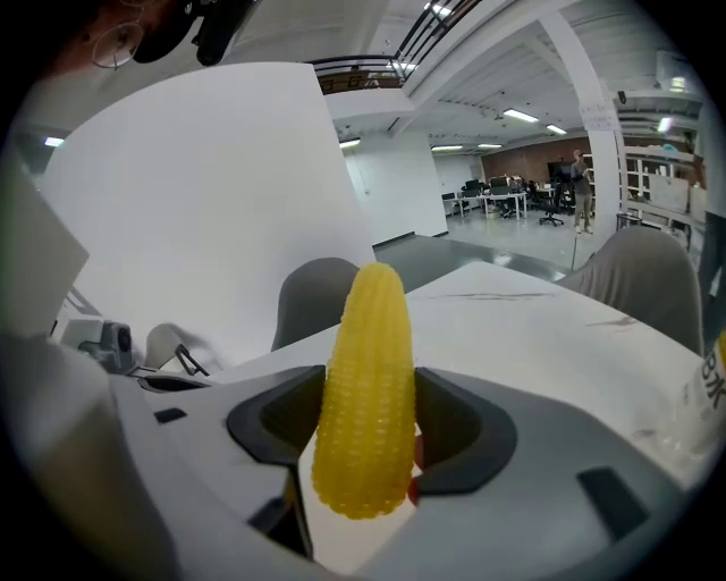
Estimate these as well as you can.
which of the spot at (458, 246) and the spot at (273, 365) does the camera see from farther away
The spot at (458, 246)
distance camera the spot at (494, 276)
(Unit: centimetres)
27.9cm
From the camera's point of view, how much farther is the spot at (408, 201) than the spot at (453, 346), in centimetres?
360.2cm
Please tell me the depth of the spot at (470, 367) as seen from the camera. (Unit: centimetres)
15.3cm
Is the spot at (464, 176) less than 350cm from the camera?
No
What's the straight distance from the spot at (273, 365) over to the spot at (464, 176), in centimetres?
716.6cm
What's the length of the vector from the spot at (408, 201) to the spot at (458, 246), in centimetres?
183.0cm
